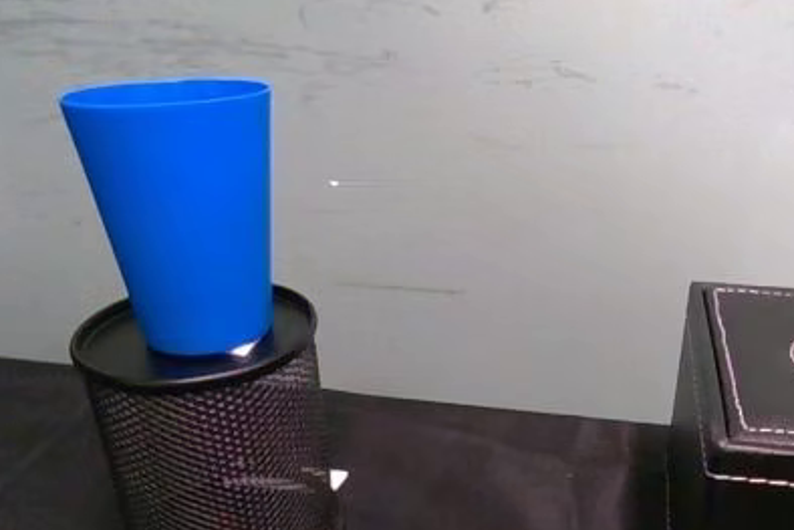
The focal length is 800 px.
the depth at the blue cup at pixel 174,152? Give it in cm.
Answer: Looks like 22.7cm.
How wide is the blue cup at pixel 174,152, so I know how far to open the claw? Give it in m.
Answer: 0.050m or so.
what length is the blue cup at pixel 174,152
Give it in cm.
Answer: Looks like 9.3cm.
